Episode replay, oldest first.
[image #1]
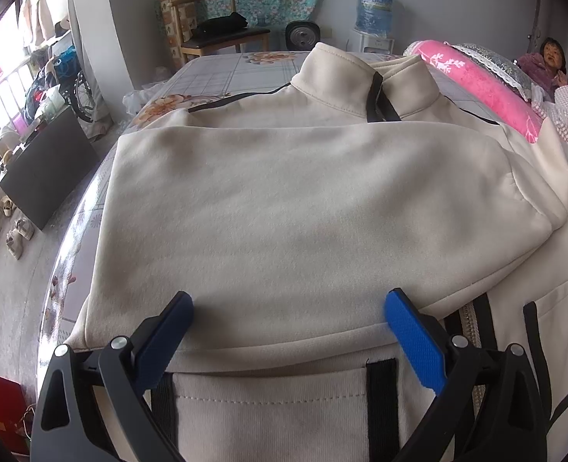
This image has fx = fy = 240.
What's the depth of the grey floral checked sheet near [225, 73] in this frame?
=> Looking through the camera, the grey floral checked sheet near [225, 73] is about 31.7 cm away.
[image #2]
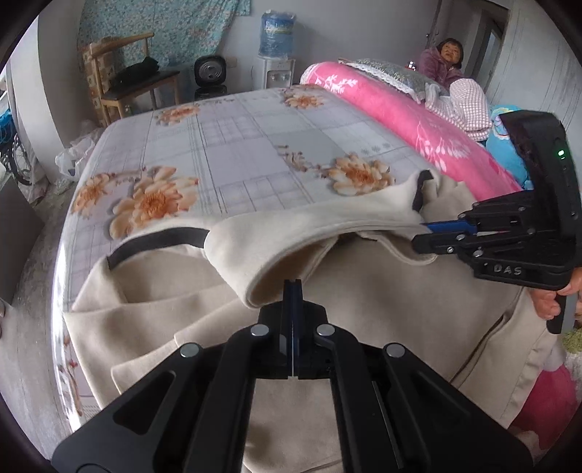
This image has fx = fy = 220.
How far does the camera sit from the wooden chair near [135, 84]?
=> In camera coordinates, the wooden chair near [135, 84] has a depth of 75.4 cm.
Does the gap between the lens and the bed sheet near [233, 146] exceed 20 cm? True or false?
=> True
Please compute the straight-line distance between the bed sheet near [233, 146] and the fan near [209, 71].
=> The real-world distance between the bed sheet near [233, 146] and the fan near [209, 71] is approximately 146.6 cm.
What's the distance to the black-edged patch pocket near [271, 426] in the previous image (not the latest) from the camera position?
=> The black-edged patch pocket near [271, 426] in the previous image (not the latest) sits 7.9 cm from the camera.
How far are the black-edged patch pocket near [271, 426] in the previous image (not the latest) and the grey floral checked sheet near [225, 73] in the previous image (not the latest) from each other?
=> As the crow flies, the black-edged patch pocket near [271, 426] in the previous image (not the latest) to the grey floral checked sheet near [225, 73] in the previous image (not the latest) is 42.6 cm.
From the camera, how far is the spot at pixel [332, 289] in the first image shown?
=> The spot at pixel [332, 289] in the first image shown sits 11.4 cm from the camera.
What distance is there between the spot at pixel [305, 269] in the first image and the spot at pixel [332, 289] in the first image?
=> A straight line from the spot at pixel [305, 269] in the first image to the spot at pixel [332, 289] in the first image would be 1.8 cm long.
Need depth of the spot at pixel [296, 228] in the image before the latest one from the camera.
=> Measured from the camera, the spot at pixel [296, 228] in the image before the latest one is 13.4 cm away.
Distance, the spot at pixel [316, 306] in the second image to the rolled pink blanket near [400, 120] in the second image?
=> The distance separating the spot at pixel [316, 306] in the second image and the rolled pink blanket near [400, 120] in the second image is roughly 47.4 cm.
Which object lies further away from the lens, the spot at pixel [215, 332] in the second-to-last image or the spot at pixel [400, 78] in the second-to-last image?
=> Comparing the spot at pixel [400, 78] in the second-to-last image and the spot at pixel [215, 332] in the second-to-last image, the more distant object is the spot at pixel [400, 78] in the second-to-last image.
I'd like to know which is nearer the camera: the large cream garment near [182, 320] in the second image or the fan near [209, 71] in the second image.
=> In the comparison between the large cream garment near [182, 320] in the second image and the fan near [209, 71] in the second image, the closer to the camera is the large cream garment.
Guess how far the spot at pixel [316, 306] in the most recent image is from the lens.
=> The spot at pixel [316, 306] in the most recent image sits 10.0 cm from the camera.
